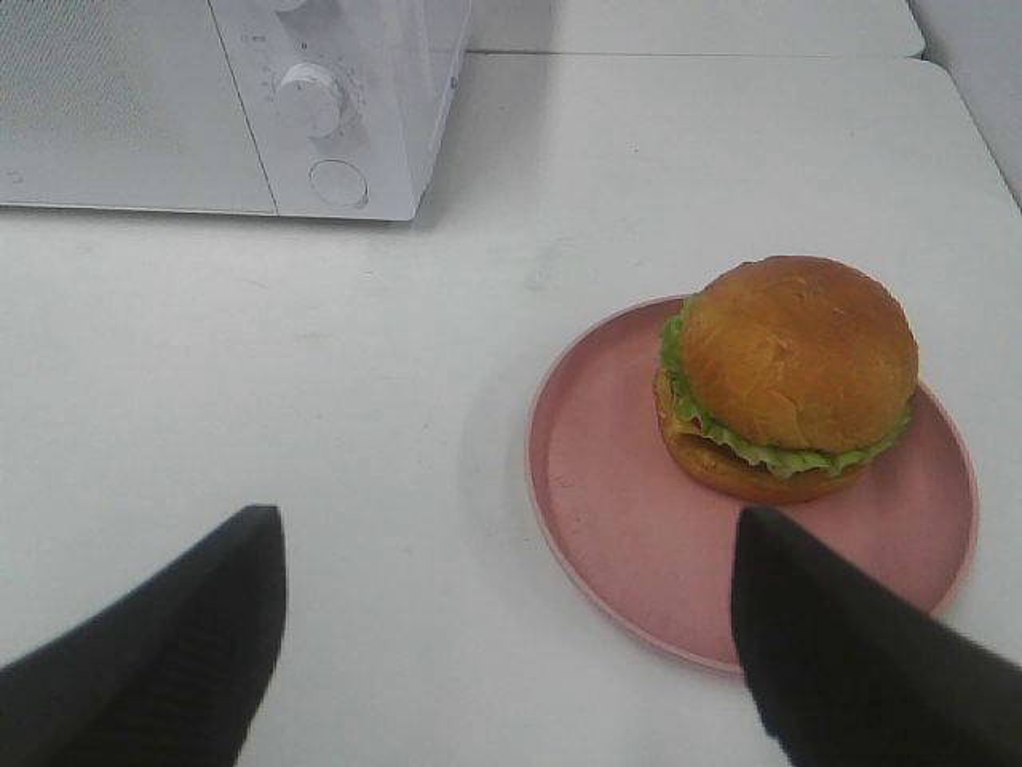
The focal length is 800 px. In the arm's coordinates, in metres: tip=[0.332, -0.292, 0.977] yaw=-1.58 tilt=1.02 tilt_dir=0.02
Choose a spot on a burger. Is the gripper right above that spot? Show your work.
Burger: at (788, 377)
Going straight down, the gripper lands: below the picture
Gap right in the picture ≈ 0.114 m
Gap up in the picture ≈ 0.145 m
Picture right, in the arm's axes = (cos(yaw), sin(yaw)) = (cos(-1.58), sin(-1.58)) = (-0.009, -1.000)
Picture up, in the arm's axes = (-sin(yaw), cos(yaw)) = (1.000, -0.009)
Move = gap right × picture right + gap up × picture up = 0.114 × (-0.009, -1.000) + 0.145 × (1.000, -0.009) = (0.144, -0.115) m
Target = tip + move = (0.332, -0.292) + (0.144, -0.115) = (0.476, -0.407) m
Distance to move = √(0.144² + (-0.115)²) = 0.184 m
Lined up (within 0.02 m)? 0.184 ≥ 0.02, so no
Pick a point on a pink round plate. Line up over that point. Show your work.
Pink round plate: at (607, 510)
Going straight down, the gripper lands: below the picture
Gap right in the picture ≈ 0.044 m
Gap up in the picture ≈ 0.129 m
Picture right, in the arm's axes = (cos(yaw), sin(yaw)) = (cos(-1.58), sin(-1.58)) = (-0.009, -1.000)
Picture up, in the arm's axes = (-sin(yaw), cos(yaw)) = (1.000, -0.009)
Move = gap right × picture right + gap up × picture up = 0.044 × (-0.009, -1.000) + 0.129 × (1.000, -0.009) = (0.129, -0.045) m
Target = tip + move = (0.332, -0.292) + (0.129, -0.045) = (0.461, -0.337) m
Distance to move = √(0.129² + (-0.045)²) = 0.137 m
Lined up before moving (within 0.02 m)? 0.137 ≥ 0.02, so no
